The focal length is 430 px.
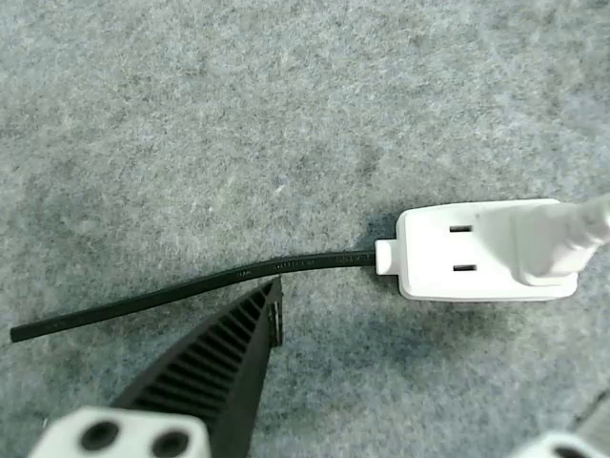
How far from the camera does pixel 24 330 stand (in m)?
0.161

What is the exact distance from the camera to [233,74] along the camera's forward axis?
0.576ft

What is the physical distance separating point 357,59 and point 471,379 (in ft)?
0.400

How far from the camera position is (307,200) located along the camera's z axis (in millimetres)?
156

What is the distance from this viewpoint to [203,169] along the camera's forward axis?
0.166m

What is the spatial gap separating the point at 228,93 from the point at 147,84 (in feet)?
0.119

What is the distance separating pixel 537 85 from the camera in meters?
0.155

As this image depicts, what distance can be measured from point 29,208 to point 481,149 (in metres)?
0.176

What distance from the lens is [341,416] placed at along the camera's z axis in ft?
0.452

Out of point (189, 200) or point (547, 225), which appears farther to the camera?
point (189, 200)

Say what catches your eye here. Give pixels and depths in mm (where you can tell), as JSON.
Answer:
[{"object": "white plug", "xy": [549, 244], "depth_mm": 117}, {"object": "black cord", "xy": [191, 285]}, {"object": "white socket", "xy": [449, 260], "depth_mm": 129}]

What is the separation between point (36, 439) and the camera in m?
0.151

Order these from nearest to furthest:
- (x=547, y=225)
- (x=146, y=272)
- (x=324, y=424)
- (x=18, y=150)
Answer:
(x=547, y=225) → (x=324, y=424) → (x=146, y=272) → (x=18, y=150)

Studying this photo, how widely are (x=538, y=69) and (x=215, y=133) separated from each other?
0.122 metres

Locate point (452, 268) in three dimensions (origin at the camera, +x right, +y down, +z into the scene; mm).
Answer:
(44, 12, 129)

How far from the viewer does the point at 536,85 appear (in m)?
0.155

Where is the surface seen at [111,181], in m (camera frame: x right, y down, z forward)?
(-0.077, -0.019, 0.171)

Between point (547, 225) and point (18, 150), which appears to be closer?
point (547, 225)
